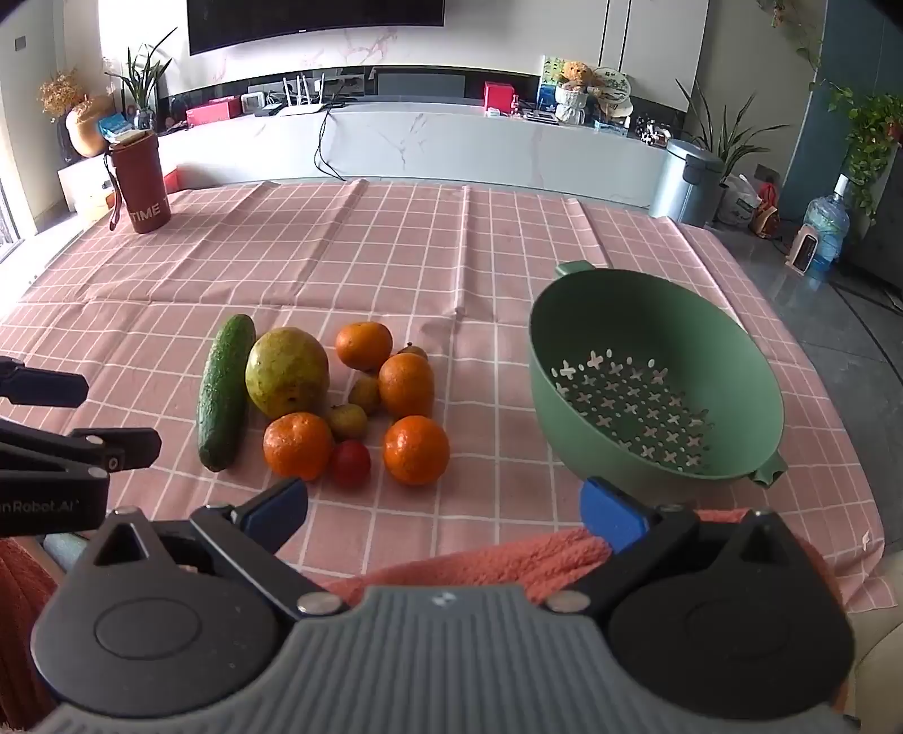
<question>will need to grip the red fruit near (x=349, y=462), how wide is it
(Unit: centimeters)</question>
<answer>roughly 2.7 cm</answer>
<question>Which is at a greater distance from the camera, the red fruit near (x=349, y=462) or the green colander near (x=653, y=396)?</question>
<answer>That would be the green colander.</answer>
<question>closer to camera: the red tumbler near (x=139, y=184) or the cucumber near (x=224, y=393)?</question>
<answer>Should be the cucumber.</answer>
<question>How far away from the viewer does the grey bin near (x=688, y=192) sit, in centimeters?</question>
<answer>129.2 cm or so.</answer>
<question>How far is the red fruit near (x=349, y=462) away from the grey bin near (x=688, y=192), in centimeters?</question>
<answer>Close to 161.5 cm.</answer>
